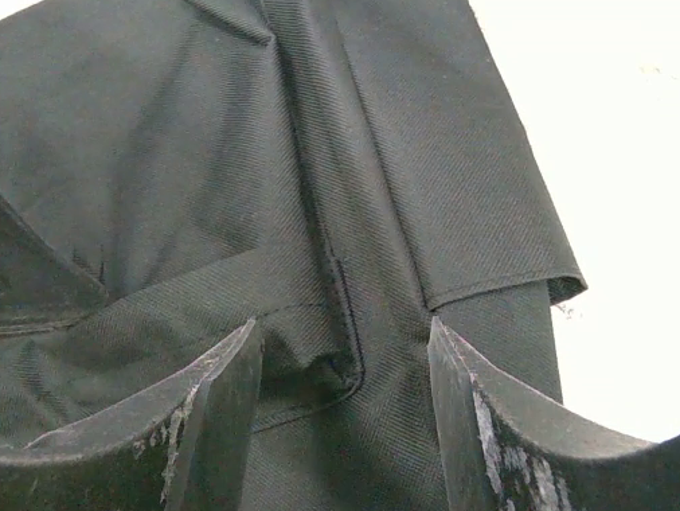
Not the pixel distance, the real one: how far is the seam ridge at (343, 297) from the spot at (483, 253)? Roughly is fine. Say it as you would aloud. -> five centimetres
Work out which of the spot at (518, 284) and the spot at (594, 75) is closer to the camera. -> the spot at (518, 284)
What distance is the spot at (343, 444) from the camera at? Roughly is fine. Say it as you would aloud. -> seventeen centimetres
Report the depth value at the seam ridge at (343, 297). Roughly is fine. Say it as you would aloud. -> eighteen centimetres
